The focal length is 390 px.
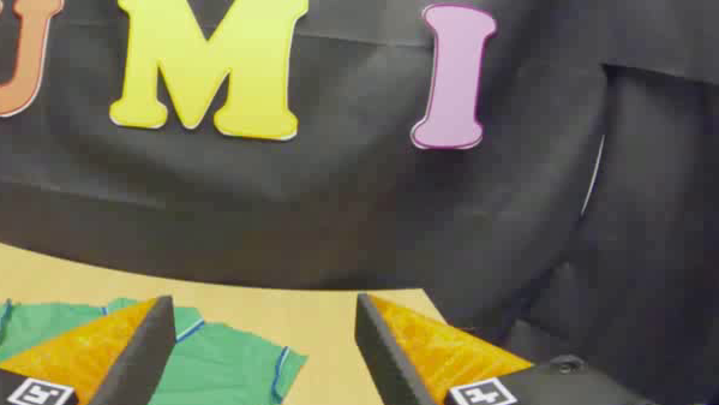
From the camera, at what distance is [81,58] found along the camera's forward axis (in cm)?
51.8

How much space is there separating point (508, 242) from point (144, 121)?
846mm

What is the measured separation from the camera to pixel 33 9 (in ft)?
1.447

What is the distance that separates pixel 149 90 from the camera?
22.83 inches

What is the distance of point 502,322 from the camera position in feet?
3.264

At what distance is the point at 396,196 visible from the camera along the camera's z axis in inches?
30.17

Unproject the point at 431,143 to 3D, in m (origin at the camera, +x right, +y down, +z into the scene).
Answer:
(0.143, -0.124, 0.733)

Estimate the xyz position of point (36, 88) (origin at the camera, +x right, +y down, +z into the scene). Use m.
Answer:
(-0.616, -0.229, 0.511)

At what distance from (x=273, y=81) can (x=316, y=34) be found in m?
0.126

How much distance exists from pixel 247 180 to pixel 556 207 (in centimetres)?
72.5

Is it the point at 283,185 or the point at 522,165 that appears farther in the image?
the point at 522,165

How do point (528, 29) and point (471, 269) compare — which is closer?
point (528, 29)

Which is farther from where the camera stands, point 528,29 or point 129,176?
point 528,29

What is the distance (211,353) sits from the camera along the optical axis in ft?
1.832

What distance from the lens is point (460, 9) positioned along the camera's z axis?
647 millimetres

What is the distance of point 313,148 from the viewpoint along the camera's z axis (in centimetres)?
69.0

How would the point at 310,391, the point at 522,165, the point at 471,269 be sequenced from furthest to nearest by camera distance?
1. the point at 471,269
2. the point at 522,165
3. the point at 310,391

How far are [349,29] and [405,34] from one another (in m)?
0.107

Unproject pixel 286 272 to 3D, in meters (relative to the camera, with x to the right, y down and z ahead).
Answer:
(-0.148, 0.171, 0.794)

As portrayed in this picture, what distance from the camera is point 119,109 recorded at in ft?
1.893

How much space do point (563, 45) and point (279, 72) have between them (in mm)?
650

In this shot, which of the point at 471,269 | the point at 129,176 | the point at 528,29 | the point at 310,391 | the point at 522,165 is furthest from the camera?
the point at 471,269

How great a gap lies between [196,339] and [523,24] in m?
0.931
